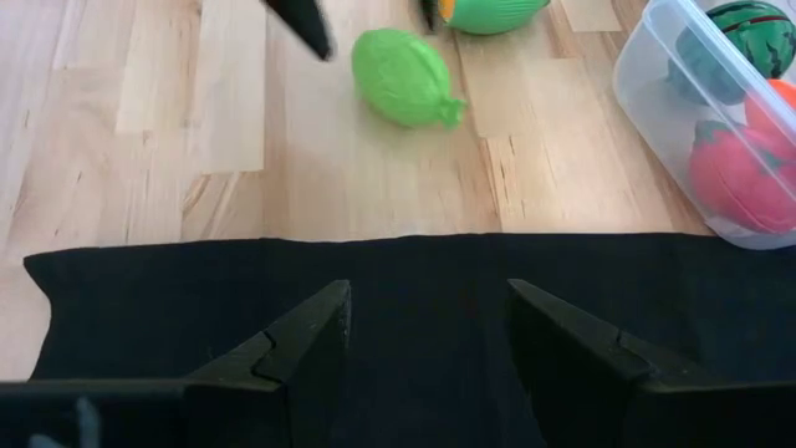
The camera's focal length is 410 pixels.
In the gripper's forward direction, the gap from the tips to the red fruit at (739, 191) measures 0.118 m.
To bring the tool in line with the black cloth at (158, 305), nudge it left.
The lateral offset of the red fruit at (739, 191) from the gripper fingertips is 0.179 m right.
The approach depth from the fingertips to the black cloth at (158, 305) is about 0.072 m.
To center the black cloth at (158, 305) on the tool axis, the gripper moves 0.125 m left and 0.048 m down.
